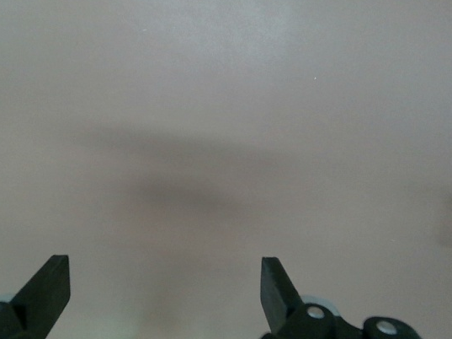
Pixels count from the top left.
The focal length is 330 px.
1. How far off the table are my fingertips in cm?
around 37.9 cm
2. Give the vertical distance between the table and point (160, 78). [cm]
around 0.0 cm
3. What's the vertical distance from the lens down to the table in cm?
around 52.7 cm
